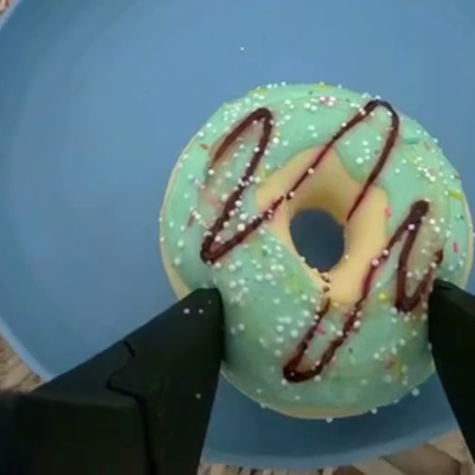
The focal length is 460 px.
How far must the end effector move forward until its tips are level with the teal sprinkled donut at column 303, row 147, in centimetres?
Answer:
Looking down the gripper's axis, the fingertips are behind the teal sprinkled donut at column 303, row 147 by 0.8cm.
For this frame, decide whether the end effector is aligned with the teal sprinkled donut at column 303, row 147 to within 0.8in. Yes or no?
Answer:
No.
